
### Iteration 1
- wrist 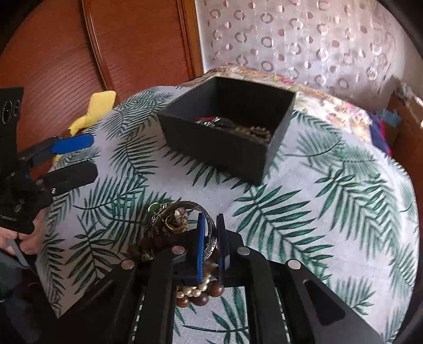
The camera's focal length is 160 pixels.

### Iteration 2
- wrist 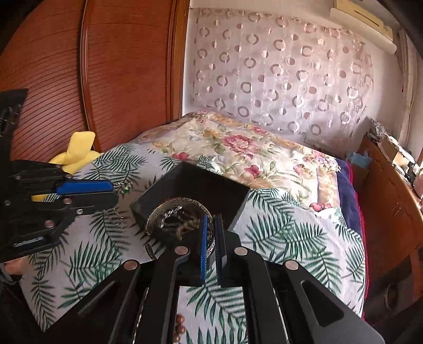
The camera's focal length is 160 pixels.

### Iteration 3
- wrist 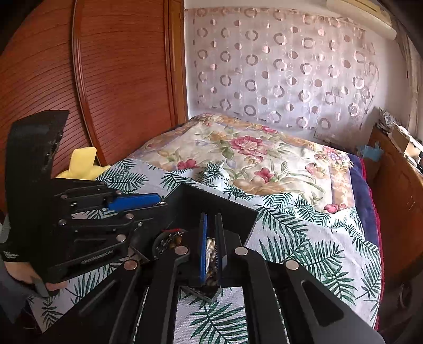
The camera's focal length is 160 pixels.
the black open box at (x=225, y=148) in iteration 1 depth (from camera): 14 cm.
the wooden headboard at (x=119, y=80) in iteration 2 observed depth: 72 cm.
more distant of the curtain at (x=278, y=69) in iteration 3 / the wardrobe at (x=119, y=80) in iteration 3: The curtain.
